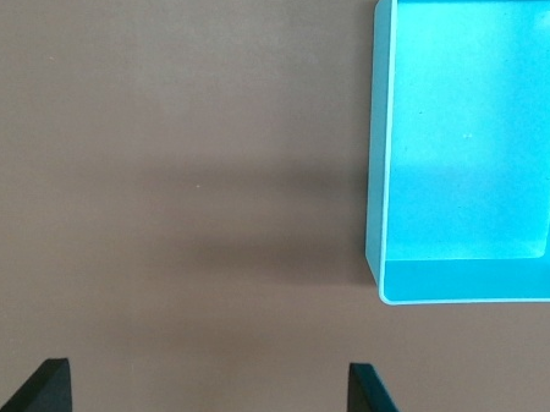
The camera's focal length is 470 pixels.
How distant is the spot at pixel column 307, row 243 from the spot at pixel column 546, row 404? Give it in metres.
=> roughly 0.390 metres
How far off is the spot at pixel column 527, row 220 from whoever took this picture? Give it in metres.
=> roughly 0.581 metres
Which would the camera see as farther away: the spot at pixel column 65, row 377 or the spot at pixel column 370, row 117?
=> the spot at pixel column 370, row 117
